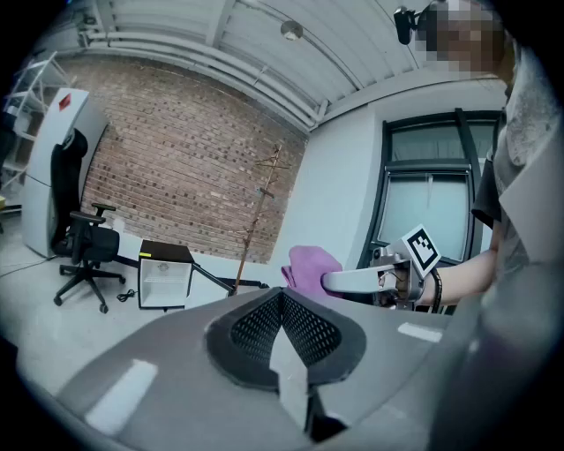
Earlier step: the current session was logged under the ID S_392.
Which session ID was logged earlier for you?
S_392
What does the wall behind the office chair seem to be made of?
Brick
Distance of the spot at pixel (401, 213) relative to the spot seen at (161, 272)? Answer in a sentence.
The segment joining the spot seen at (161, 272) and the spot at pixel (401, 213) has a length of 7.2 ft.
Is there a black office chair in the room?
Yes, there is a black office chair on the left side.
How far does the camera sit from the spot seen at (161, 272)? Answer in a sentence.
The z-distance from the camera to the spot seen at (161, 272) is 2.9 ft.
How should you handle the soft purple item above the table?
Grip it gently and lift it slowly so it doesn't snag or slip.
